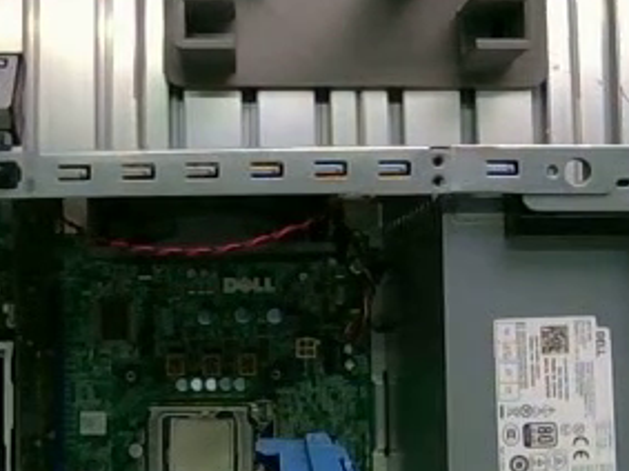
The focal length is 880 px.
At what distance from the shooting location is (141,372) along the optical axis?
44.5 centimetres

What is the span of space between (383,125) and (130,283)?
160 mm

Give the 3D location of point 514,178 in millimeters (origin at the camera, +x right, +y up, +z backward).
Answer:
(69, 19, -309)

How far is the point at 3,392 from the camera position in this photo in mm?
372

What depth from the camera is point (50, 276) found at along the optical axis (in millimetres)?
421

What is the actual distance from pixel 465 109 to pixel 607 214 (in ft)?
0.61

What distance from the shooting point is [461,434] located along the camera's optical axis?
1.035 feet

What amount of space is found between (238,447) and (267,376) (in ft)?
0.13

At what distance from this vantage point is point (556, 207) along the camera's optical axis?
0.31 m

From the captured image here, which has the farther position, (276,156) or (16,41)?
(16,41)

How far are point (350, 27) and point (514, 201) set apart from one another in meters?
0.20

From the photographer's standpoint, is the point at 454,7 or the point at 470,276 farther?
the point at 454,7

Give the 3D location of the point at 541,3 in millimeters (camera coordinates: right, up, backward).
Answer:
(123, 126, -487)

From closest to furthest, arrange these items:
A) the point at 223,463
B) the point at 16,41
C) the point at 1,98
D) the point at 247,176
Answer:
the point at 247,176 < the point at 1,98 < the point at 223,463 < the point at 16,41

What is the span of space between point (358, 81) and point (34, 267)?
0.20 meters

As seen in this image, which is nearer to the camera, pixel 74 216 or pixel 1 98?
pixel 1 98

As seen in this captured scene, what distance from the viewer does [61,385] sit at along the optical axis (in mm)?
436

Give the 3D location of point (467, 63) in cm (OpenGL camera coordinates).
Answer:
(7.9, 8.9, -46.5)

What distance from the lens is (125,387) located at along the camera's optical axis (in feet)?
1.46

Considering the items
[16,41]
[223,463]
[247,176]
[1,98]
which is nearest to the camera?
[247,176]

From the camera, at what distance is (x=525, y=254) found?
32.2 cm

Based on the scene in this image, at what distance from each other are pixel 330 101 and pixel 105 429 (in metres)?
0.21

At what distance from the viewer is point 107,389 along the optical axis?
44.4 centimetres
